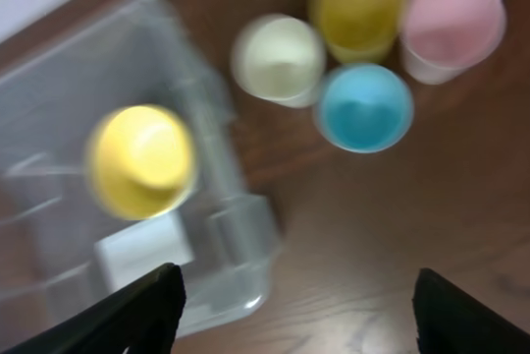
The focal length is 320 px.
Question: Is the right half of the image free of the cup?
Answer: no

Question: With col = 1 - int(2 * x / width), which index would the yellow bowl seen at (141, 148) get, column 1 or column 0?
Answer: column 1

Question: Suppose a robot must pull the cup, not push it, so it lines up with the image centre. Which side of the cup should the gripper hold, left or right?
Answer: left

